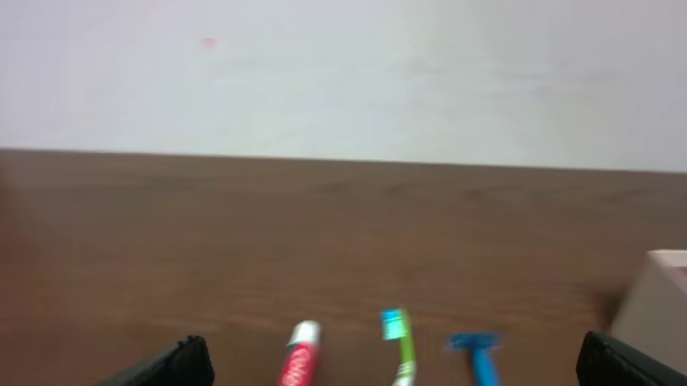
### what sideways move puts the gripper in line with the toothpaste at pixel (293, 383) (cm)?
Left 6.0 cm.

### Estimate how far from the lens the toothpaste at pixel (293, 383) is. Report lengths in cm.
25.3 cm.

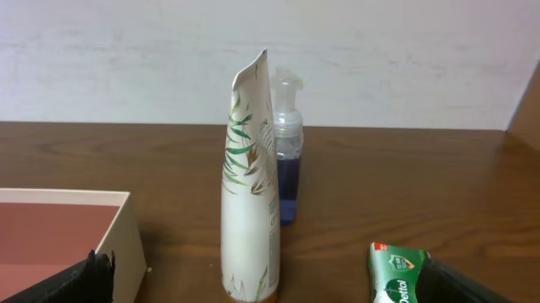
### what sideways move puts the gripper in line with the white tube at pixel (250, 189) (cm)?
Left 0.9 cm.

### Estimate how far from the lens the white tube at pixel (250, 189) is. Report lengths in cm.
19.9 cm.

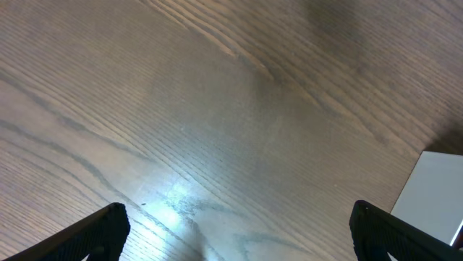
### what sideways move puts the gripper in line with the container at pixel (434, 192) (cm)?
Right 23.8 cm.

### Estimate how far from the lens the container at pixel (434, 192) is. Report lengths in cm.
27.3 cm.

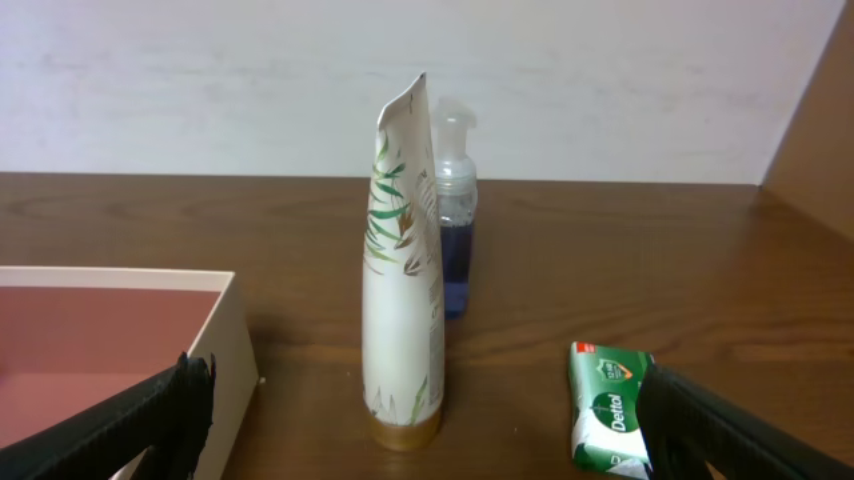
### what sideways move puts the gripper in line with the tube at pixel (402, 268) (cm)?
Left 1.0 cm.

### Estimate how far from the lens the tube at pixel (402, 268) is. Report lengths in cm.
20.0 cm.

